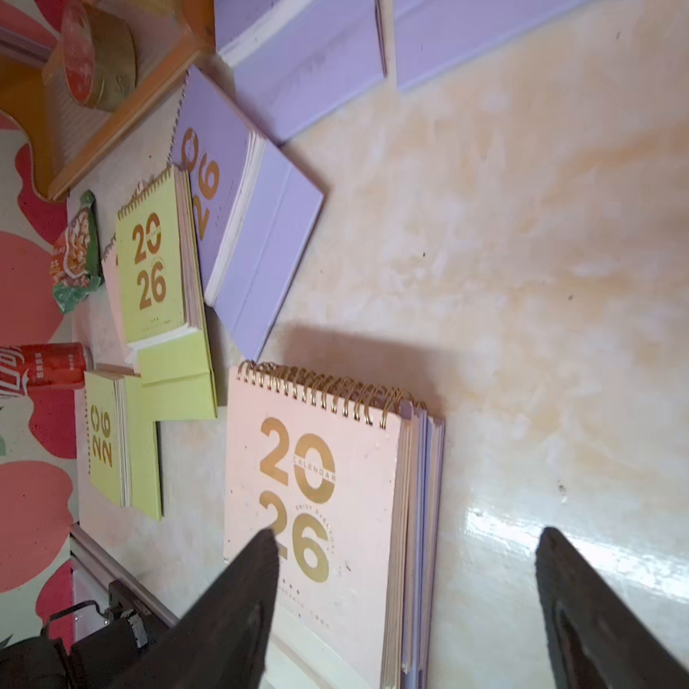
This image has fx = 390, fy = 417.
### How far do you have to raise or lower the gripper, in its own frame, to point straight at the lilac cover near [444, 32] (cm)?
up by 13.0

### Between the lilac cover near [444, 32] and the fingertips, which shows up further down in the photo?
the fingertips

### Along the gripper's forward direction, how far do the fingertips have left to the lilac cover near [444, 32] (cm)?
18.8

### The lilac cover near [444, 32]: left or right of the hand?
right

